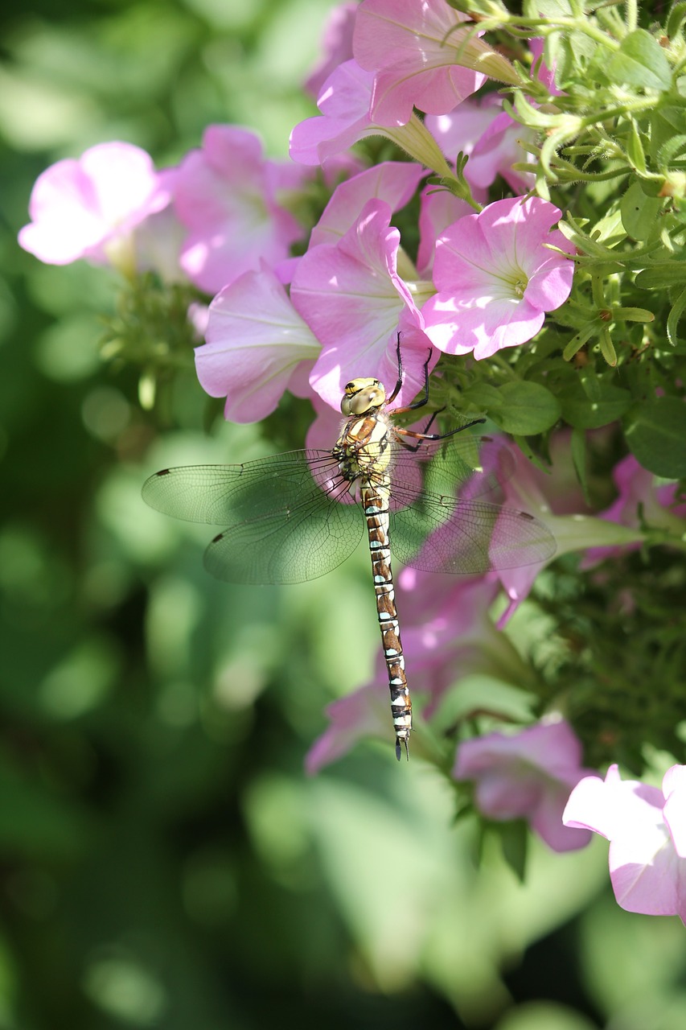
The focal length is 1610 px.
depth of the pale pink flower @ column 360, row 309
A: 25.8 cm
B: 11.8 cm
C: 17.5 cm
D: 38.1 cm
A

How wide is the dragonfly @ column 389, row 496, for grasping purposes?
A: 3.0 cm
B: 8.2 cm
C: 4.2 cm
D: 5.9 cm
B

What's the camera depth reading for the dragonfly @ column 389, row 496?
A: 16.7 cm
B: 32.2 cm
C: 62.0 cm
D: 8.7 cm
B

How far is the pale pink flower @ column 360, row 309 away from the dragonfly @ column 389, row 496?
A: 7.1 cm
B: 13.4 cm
A

